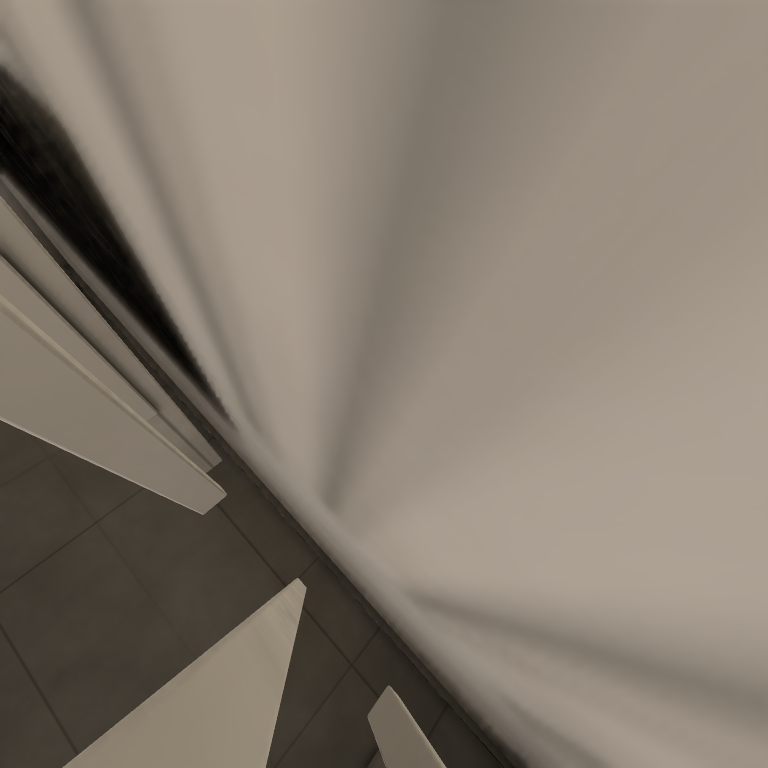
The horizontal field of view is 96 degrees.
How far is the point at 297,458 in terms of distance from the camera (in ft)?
1.135

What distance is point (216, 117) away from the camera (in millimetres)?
93

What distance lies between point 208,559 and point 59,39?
1317mm

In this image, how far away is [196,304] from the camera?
24.5 cm

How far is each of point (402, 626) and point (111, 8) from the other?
0.875 metres

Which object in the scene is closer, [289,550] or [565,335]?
[565,335]

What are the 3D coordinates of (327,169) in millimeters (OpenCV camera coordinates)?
(-12, -47, 76)

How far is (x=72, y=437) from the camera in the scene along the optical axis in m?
0.158

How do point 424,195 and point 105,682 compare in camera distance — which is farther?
point 105,682

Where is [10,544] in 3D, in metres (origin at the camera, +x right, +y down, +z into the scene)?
(-1.157, 0.497, 1.065)

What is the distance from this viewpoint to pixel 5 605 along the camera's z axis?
39.36 inches

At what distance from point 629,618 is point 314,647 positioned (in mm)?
1280

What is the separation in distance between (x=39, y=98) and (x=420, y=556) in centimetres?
36.9

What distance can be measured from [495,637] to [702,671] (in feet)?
0.527

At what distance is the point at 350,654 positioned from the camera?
109.4 cm

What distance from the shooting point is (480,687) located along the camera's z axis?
1.414 ft

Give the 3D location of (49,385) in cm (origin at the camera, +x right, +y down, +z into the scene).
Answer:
(-12.8, 0.1, 13.1)

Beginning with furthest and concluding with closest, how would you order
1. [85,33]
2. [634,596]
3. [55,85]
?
[55,85]
[85,33]
[634,596]

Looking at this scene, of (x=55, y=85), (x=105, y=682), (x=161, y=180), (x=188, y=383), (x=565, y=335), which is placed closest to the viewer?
(x=565, y=335)

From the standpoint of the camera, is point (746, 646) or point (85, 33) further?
point (85, 33)

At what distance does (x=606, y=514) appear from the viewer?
80 mm

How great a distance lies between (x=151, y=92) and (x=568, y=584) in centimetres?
20.8

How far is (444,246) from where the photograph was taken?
0.219 feet
